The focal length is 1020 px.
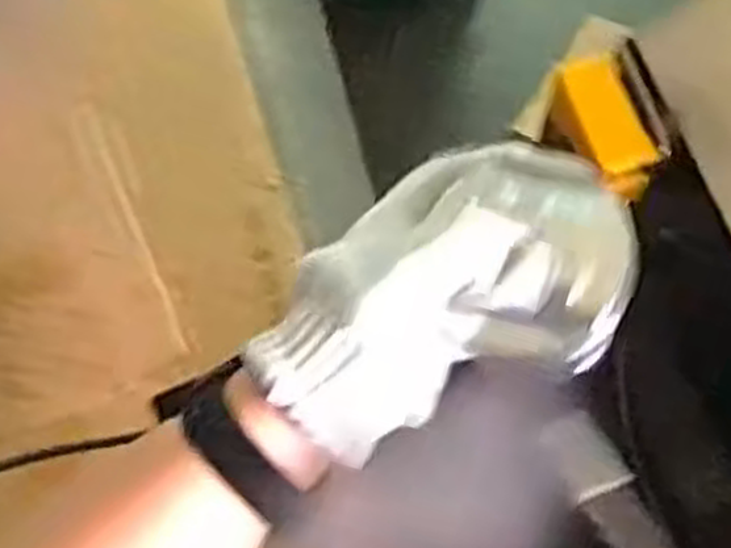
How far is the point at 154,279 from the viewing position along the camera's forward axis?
62.7 centimetres

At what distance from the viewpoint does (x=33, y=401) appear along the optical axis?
0.607 metres

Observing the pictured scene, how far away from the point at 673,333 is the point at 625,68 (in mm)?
243

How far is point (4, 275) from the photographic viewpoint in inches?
25.10

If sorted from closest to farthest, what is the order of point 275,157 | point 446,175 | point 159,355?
point 446,175 < point 159,355 < point 275,157

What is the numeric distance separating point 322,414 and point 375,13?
1.260 meters

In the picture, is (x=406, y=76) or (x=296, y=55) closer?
(x=296, y=55)

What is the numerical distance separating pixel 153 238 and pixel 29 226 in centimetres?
8.1

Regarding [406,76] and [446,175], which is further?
[406,76]

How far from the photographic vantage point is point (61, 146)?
659 mm

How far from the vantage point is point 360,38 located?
5.134 feet

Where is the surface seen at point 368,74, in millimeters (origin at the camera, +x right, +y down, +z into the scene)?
(5, -319, 1614)

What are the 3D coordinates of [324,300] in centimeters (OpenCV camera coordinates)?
(-1.6, 1.0, 39.4)

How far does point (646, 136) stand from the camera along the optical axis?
54.3 cm

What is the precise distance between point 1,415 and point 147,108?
218mm

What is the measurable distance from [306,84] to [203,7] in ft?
0.347

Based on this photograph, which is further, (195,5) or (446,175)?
(195,5)

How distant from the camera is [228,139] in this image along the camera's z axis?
67.8cm

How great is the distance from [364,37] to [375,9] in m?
0.045

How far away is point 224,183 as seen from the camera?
0.662 m

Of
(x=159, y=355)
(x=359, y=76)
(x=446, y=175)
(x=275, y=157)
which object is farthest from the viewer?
(x=359, y=76)

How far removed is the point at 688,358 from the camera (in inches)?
28.57

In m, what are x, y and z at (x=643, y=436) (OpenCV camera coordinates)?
(0.201, 0.117, 0.739)
